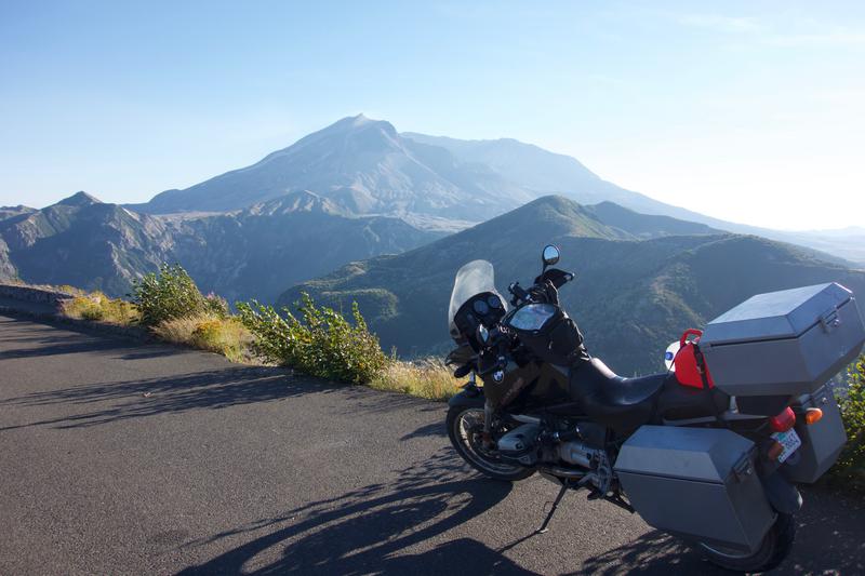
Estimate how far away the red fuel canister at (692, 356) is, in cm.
310.0
